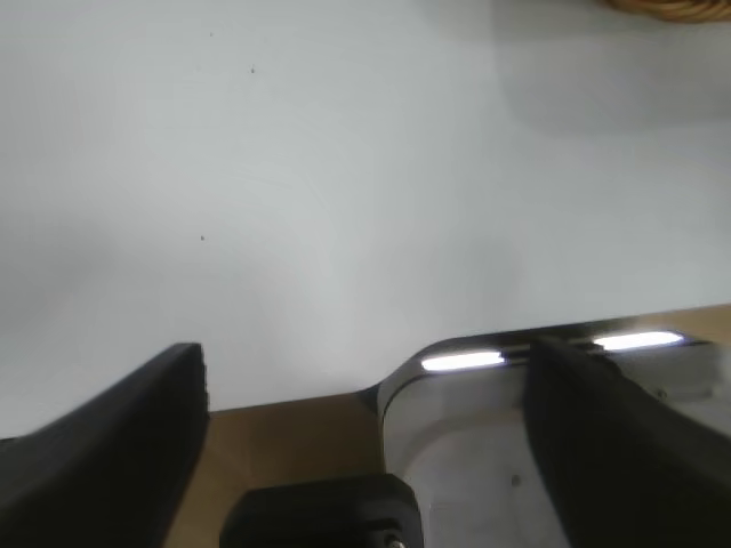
How far away does the spot at (3, 290) sit from the point where this was shot? Use inches.
Answer:
From where the picture was taken, the spot at (3, 290) is about 12.5 inches away.
Estimate how far from the lens the point located at (457, 457) is. Use inches.
Answer:
By my estimate, the point located at (457, 457) is 12.6 inches from the camera.
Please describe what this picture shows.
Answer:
The picture shows a plain white surface with a few small dark specks, part of a brown woven object at the top right, a grey container with a dark, glossy rim at the lower right, and blurred dark gripper fingers at the bottom.
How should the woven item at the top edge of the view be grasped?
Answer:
Gently, by its rim.
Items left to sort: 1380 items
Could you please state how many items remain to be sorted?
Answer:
There are 1380 items left to sort.
does the spot at (279, 247) exceed 20 inches in distance from the camera
Answer:
No.
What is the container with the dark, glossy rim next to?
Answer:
The white surface.
